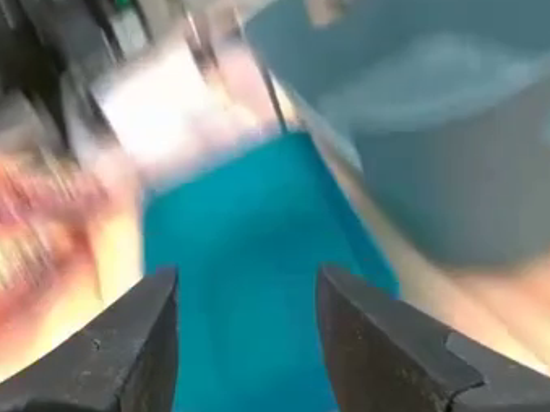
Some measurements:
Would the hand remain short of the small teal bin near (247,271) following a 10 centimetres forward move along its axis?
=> Yes.
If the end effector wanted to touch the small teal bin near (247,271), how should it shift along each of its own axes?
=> 1.8 centimetres right / 12.1 centimetres down / 22.1 centimetres forward.
